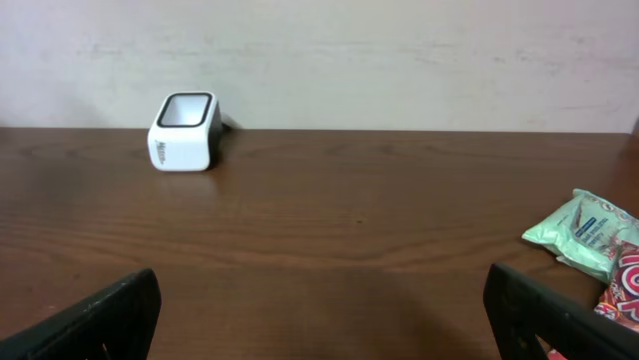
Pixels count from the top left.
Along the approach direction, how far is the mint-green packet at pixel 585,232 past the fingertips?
20.8 centimeters
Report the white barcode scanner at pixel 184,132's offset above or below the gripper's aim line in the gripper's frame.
down by 5.9 centimeters
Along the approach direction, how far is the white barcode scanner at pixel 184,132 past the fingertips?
36.8 centimeters
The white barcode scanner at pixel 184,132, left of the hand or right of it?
left
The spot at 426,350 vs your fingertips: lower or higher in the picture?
lower
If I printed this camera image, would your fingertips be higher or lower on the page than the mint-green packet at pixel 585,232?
lower
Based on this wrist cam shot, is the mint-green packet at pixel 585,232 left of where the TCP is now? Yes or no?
no
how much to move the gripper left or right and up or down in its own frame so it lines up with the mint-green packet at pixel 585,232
right by 27.5 centimeters and down by 11.6 centimeters
